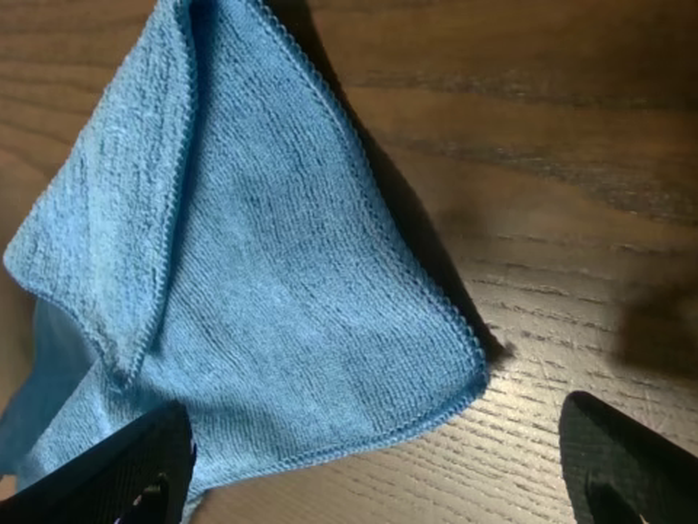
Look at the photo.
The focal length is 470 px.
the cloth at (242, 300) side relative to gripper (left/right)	Left
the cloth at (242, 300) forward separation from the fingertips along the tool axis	6.9 cm
